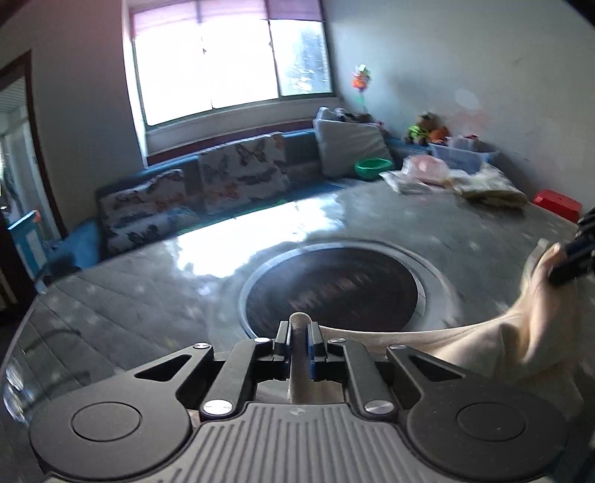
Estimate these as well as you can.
Input: Identify the one closer to the camera: point (430, 149) or point (197, 57).
A: point (197, 57) B: point (430, 149)
Output: B
Input: the camera and point (472, 108) less than 2.5 m apart?
A: Yes B: No
Output: A
Input: What is the Euclidean distance between point (315, 172) and point (414, 384)?
A: 4.27 m B: 2.02 m C: 1.39 m D: 2.94 m
Output: B
Input: distance from camera to point (315, 172)?
A: 1.97 m B: 1.22 m
Output: A
Input: Taking 1.1 m as the threshold, is point (235, 253) beyond it from the camera?
A: No B: Yes
Output: A
